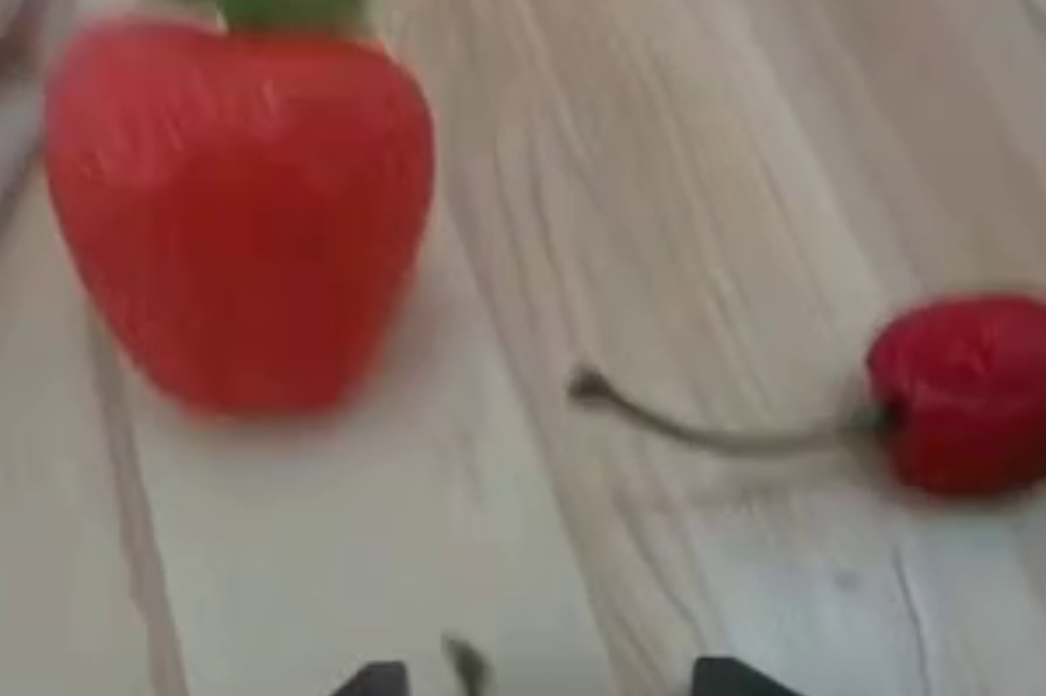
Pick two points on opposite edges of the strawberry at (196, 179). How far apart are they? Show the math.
Physical size ≈ 3.7 cm
Edge pixels: (63, 236), (417, 87)
Size in the image = √((417 − 63)² + (236 − 87)²) = 384 px
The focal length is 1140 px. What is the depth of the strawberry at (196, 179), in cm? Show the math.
Distance from the camera = focal length × physical size ÷ size in the image = 1140 × 3.7 ÷ 384 = 11.0 cm
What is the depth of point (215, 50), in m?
0.10
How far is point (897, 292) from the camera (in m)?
0.13
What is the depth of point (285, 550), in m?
0.12
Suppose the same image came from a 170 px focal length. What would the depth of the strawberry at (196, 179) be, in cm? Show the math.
Distance from the camera = focal length × physical size ÷ size in the image = 170 × 3.7 ÷ 384 = 1.6 cm
